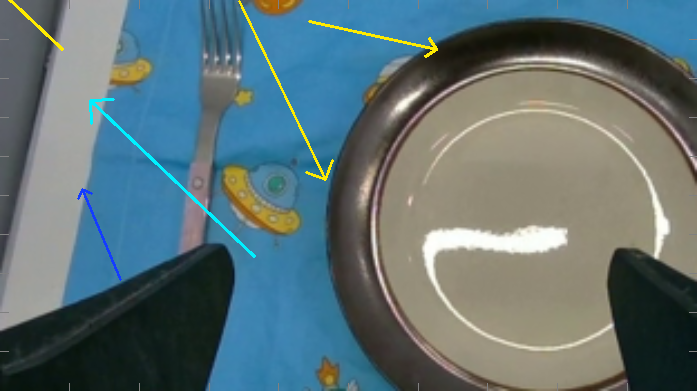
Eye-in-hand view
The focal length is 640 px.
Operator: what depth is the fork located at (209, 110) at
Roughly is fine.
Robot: 37 cm
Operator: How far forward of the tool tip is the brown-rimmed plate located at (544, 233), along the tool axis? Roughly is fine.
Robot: 12 cm
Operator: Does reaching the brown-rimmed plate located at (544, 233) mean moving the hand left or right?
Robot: Right
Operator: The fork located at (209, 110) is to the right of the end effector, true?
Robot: No
